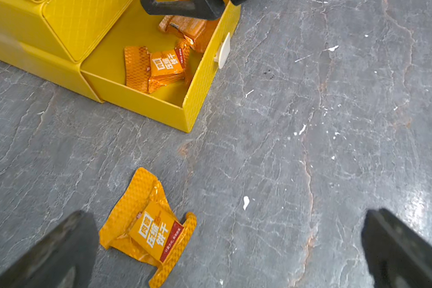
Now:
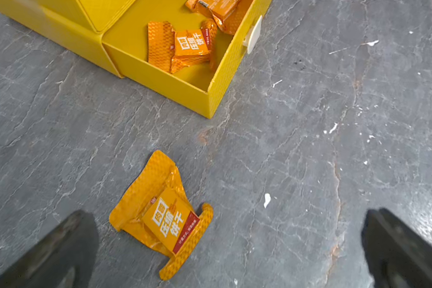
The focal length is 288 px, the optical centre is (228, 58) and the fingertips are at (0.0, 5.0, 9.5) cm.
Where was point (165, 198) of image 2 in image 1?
[150, 211]
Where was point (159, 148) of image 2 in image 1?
[142, 166]
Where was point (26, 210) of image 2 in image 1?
[15, 240]
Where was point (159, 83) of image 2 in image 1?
[138, 104]
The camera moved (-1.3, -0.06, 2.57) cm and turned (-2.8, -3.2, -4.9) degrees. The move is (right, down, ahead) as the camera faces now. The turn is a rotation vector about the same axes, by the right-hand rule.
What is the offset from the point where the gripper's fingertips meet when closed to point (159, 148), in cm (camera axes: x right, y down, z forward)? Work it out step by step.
Match in image 1: (142, 166)
Lens distortion: small
With the camera's turn undone = (142, 166) rotated by (2.8, 3.2, 4.9) degrees = (152, 142)
Disparity in x = 152 - 159 = -7 px, too small to triangulate
Depth by eye ≈ 29.0 cm
Right of the camera ≈ -6.9 cm
Down from the camera ≈ 8.5 cm
From the fingertips = (right, down, depth) - fingertips = (-6.9, 8.5, 29.0) - (0.0, 5.0, 9.5) = (-6.9, 3.5, 19.5) cm
Would closing now pinch that exact spot? no
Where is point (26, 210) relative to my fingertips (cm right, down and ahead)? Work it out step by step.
Match in image 1: (15, 240)
Lens distortion: small, but non-square pixels can throw off triangulation
Depth by eye ≈ 26.0 cm
Right of the camera ≈ -18.2 cm
Down from the camera ≈ 12.9 cm
From the fingertips = (right, down, depth) - fingertips = (-18.2, 12.9, 26.0) - (0.0, 5.0, 9.5) = (-18.2, 7.9, 16.5) cm
Would closing now pinch that exact spot? no
